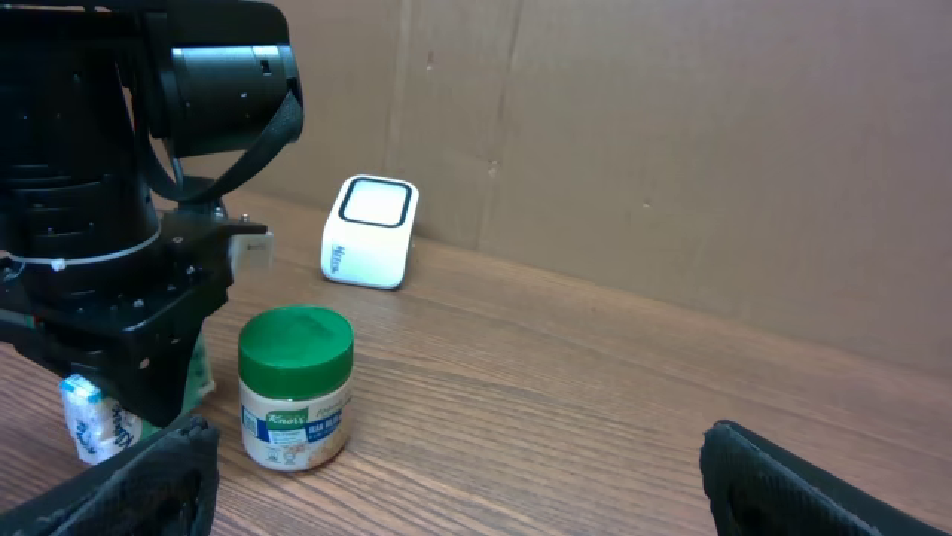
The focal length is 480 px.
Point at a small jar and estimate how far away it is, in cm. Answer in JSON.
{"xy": [295, 341], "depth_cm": 27.3}
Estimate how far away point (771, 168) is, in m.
0.53
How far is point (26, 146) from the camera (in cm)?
17.9
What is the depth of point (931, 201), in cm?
49.5
